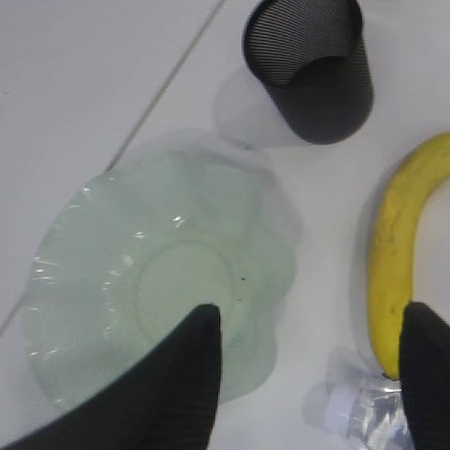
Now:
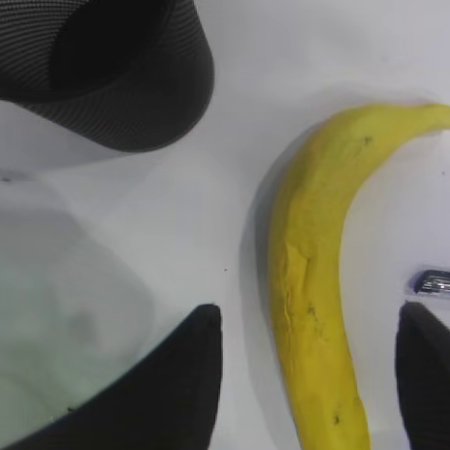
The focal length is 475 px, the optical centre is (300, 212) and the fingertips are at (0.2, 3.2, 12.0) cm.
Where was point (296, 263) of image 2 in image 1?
[389, 211]
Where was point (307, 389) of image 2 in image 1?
[379, 286]
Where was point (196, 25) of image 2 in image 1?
[365, 65]
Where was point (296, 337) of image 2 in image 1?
[379, 254]
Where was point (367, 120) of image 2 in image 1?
out of view
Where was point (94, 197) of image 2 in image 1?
[288, 165]
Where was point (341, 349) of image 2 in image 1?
[406, 269]
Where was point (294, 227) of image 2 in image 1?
[393, 190]
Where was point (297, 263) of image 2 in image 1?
[390, 211]
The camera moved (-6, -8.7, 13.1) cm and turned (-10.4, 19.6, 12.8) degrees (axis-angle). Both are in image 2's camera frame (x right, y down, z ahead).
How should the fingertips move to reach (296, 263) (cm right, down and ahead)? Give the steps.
In image 1: (389, 211)
Lens distortion: small
Without the rotation = (389, 211) rotated by (10.4, -19.6, -12.8) degrees = (214, 122)
Parallax in y = 122 - 263 = -141 px
Pixels from centre = 122 - 212 = -90 px
Depth = (focal length * move down - pixels from centre * move ahead) / parallax = (475 * (-8.7) - (-90) * 13.1) / (-141) = (-4132.5 - (-1179)) / (-141) = -2953.5 / (-141) = 20.9 cm
Right of the camera = (x - centre x) * depth / focal length = (296 - 300) * 20.9 / 475 = -0.2 cm
Down from the camera = (y - centre y) * depth / focal length = (263 - 212) * 20.9 / 475 = 2.2 cm
From the fingertips = (right, down, depth) - fingertips = (-0.2, 2.2, 20.9) - (0.2, 3.2, 12.0) = (-0.4, -1.0, 8.9) cm
Between the fingers? no
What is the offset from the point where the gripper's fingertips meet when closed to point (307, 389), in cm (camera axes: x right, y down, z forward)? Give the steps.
In image 1: (379, 286)
Lens distortion: small
Without the rotation = (379, 286) rotated by (10.4, -19.6, -12.8) degrees = (221, 198)
Parallax in y = 198 - 389 = -191 px
Pixels from centre = 198 - 212 = -14 px
Depth = (focal length * move down - pixels from centre * move ahead) / parallax = (475 * (-8.7) - (-14) * 13.1) / (-191) = (-4132.5 - (-183.4)) / (-191) = -3949.1 / (-191) = 20.7 cm
Right of the camera = (x - centre x) * depth / focal length = (307 - 300) * 20.7 / 475 = 0.3 cm
Down from the camera = (y - centre y) * depth / focal length = (389 - 212) * 20.7 / 475 = 7.7 cm
From the fingertips = (right, down, depth) - fingertips = (0.3, 7.7, 20.7) - (0.2, 3.2, 12.0) = (0.1, 4.5, 8.7) cm
Between the fingers? no
